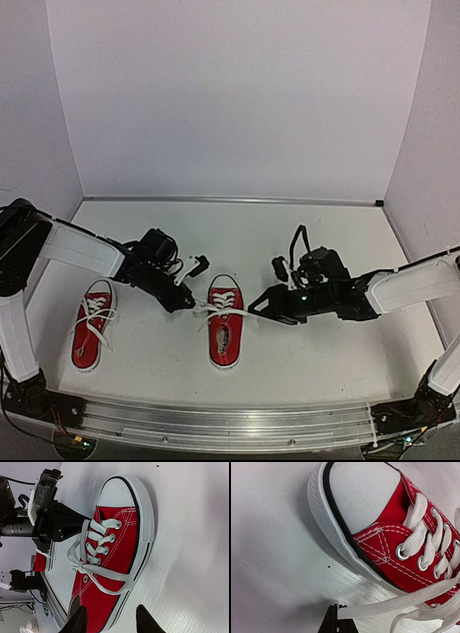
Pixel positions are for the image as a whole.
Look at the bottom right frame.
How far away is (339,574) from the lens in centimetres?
10.3

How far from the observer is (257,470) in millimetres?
92

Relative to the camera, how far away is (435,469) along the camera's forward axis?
0.527 ft

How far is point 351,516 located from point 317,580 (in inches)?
2.27

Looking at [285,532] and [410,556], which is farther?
[285,532]

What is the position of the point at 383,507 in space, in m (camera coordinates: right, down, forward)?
(0.021, -0.022, 0.069)

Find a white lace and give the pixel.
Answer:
(393,601)

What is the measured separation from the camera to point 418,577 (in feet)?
0.232

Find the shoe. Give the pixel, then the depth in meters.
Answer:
(385, 545), 0.068 meters

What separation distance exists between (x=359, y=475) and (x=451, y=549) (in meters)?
0.083

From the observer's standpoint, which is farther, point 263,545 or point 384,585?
point 384,585

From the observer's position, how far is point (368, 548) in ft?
0.228

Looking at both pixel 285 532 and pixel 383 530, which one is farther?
pixel 285 532

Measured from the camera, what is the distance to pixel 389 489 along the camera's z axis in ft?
0.237

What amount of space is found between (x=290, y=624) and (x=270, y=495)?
0.361 feet

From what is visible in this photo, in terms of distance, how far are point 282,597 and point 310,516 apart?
0.069 m

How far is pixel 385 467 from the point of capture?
76mm

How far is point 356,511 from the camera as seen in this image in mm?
65

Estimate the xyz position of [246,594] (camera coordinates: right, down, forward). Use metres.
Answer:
(-0.080, 0.039, 0.081)
